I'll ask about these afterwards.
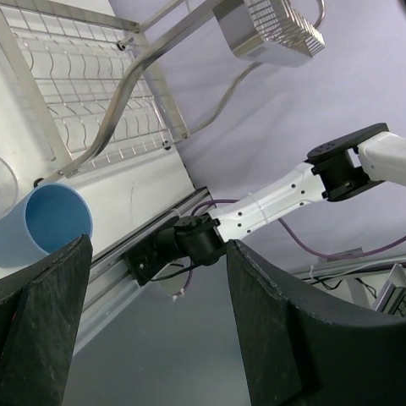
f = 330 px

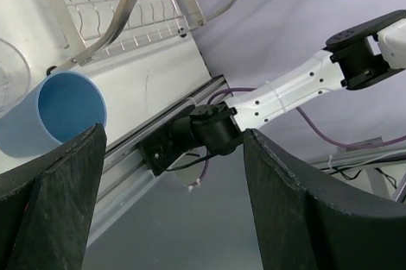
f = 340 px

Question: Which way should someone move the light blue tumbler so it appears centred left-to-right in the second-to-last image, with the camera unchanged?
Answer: Right.

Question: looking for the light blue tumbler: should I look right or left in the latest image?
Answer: Left.

